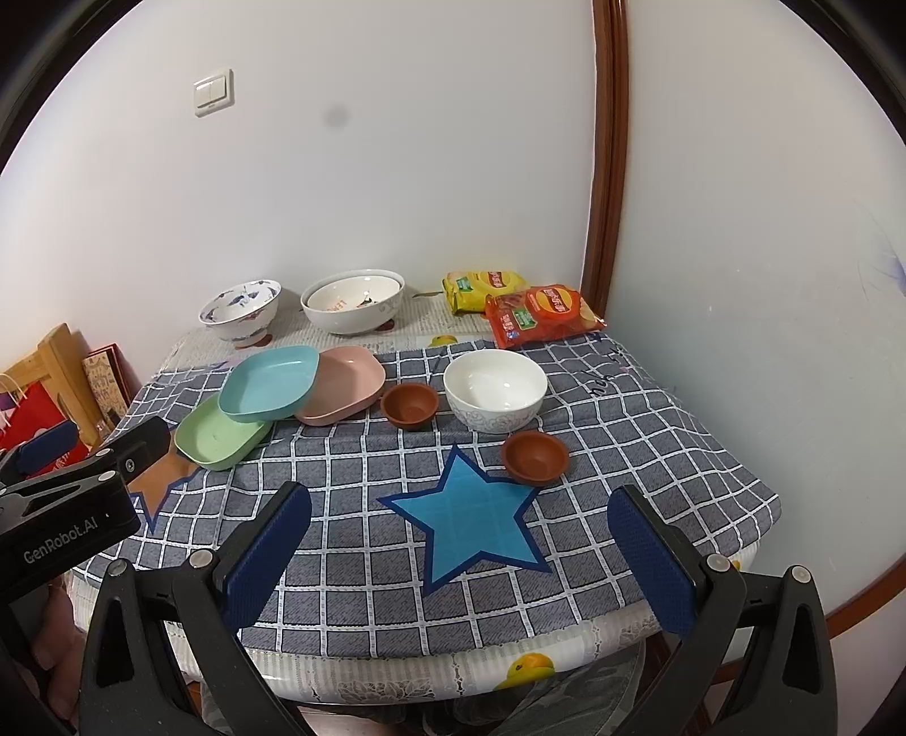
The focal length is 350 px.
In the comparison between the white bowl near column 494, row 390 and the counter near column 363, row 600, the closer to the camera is the counter.
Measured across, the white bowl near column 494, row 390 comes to 11.9 cm.
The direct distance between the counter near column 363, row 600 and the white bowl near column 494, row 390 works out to 29.9 cm.
